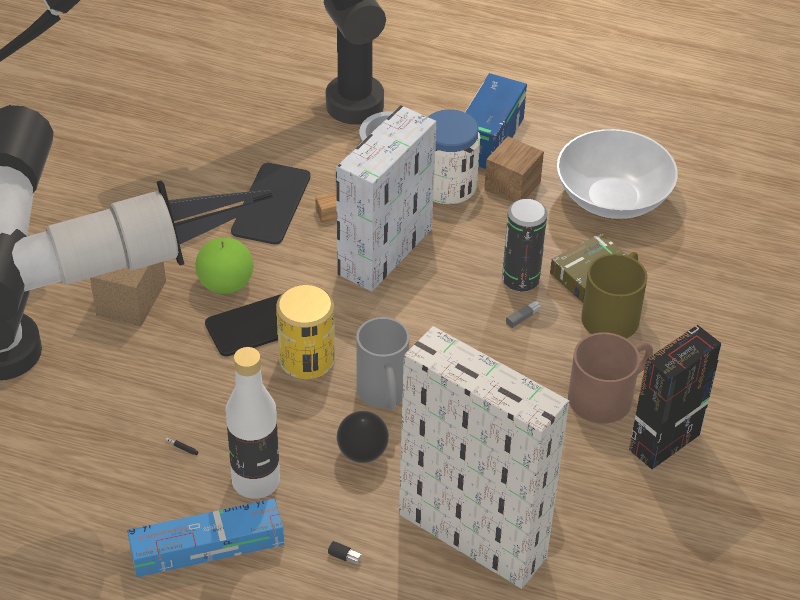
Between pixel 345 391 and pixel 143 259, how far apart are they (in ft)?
1.29

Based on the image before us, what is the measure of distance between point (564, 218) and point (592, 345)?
1.016ft

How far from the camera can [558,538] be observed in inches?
80.17

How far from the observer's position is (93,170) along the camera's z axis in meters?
2.48

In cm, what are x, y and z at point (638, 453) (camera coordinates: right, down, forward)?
(30.2, 19.4, 211.7)

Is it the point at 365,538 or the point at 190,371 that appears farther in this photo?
the point at 190,371

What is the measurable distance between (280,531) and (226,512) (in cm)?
6.9

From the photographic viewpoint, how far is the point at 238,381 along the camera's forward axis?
76.28 inches

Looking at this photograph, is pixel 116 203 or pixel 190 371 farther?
pixel 190 371

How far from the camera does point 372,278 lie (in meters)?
2.30

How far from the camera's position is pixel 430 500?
1.99 m

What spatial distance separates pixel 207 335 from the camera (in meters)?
2.25

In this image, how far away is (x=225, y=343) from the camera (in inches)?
87.94

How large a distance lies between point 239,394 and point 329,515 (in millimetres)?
210

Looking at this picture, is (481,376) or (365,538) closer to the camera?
(481,376)

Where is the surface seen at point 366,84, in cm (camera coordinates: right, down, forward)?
(-5.1, -32.6, 252.9)

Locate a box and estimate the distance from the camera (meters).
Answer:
(497,112), 2.476 meters

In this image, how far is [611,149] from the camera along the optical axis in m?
2.48
